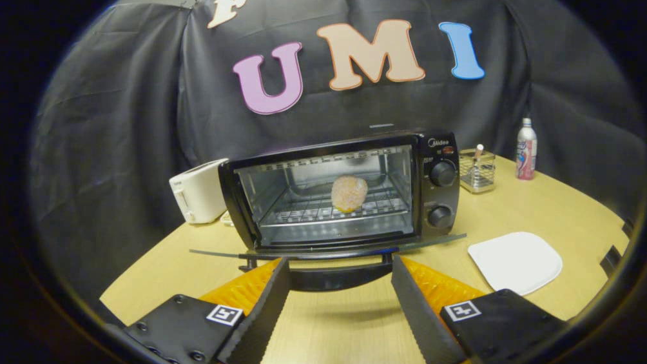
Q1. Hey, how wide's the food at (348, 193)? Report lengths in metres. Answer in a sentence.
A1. The physical width of the food at (348, 193) comes out to 0.055 m.

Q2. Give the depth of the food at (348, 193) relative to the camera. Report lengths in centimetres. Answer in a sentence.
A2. The food at (348, 193) is at a depth of 32.1 cm.

